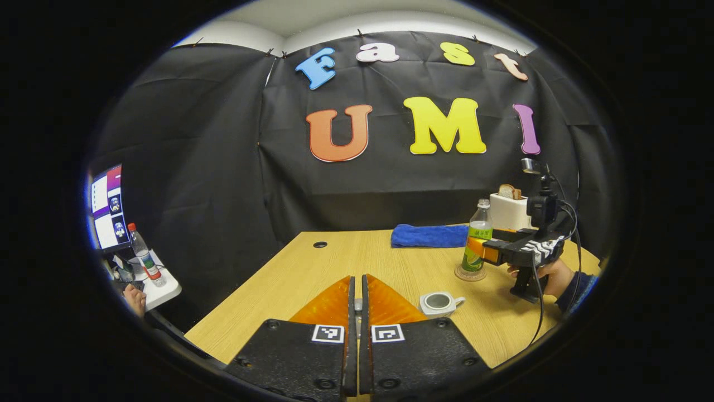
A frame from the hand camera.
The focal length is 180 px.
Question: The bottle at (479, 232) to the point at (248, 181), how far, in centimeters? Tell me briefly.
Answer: It's about 87.7 centimetres.

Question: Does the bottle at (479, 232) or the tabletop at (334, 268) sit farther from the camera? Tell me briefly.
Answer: Probably the tabletop.

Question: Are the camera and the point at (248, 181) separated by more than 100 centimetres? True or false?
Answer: false

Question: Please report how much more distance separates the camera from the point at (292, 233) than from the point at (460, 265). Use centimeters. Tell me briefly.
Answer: Something like 43.7 centimetres.

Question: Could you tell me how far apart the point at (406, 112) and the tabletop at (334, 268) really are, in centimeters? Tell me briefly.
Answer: It comes to 71.2 centimetres.

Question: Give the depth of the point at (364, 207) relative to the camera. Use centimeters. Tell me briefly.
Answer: The point at (364, 207) sits about 72.4 centimetres away.

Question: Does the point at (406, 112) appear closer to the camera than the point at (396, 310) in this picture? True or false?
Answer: false

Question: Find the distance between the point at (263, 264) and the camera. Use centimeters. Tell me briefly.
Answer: The depth is 74.7 centimetres.

